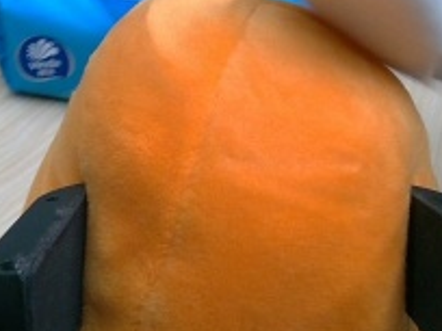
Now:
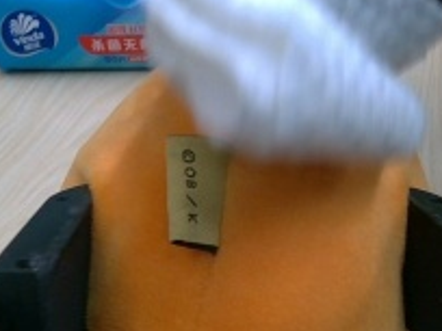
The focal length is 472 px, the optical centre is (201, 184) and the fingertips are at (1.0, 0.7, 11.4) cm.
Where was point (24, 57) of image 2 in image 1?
[36, 82]
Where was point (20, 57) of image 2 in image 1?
[32, 81]
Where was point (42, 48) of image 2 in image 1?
[55, 76]
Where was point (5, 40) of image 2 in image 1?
[21, 62]
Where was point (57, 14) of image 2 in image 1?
[76, 45]
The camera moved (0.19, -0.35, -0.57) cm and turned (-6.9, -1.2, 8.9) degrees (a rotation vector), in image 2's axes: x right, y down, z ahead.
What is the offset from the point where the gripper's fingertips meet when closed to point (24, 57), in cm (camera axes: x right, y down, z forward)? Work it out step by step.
In image 1: (36, 82)
Lens distortion: small
With the camera's turn undone = (36, 82) rotated by (6.9, 1.2, -8.9) degrees = (24, 49)
Shift in y = 49 − 57 = -8 px, too small to triangulate
Estimated depth ≈ 29.1 cm
Right of the camera = (x − centre x) × depth / focal length = (24 − 201) × 29.1 / 472 = -10.9 cm
Down from the camera = (y − centre y) × depth / focal length = (57 − 184) × 29.1 / 472 = -7.8 cm
From the fingertips = (right, down, depth) − fingertips = (-10.9, -7.8, 29.1) − (1.0, 0.7, 11.4) = (-11.9, -8.5, 17.7) cm
Between the fingers? no
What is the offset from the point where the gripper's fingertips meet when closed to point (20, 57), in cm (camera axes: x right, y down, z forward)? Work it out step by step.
In image 1: (32, 81)
Lens distortion: small
With the camera's turn undone = (32, 81) rotated by (6.9, 1.2, -8.9) degrees = (19, 49)
Shift in y = 49 − 57 = -8 px, too small to triangulate
Estimated depth ≈ 29.1 cm
Right of the camera = (x − centre x) × depth / focal length = (20 − 201) × 29.1 / 472 = -11.2 cm
Down from the camera = (y − centre y) × depth / focal length = (57 − 184) × 29.1 / 472 = -7.8 cm
From the fingertips = (right, down, depth) − fingertips = (-11.2, -7.8, 29.1) − (1.0, 0.7, 11.4) = (-12.2, -8.5, 17.7) cm
Between the fingers? no
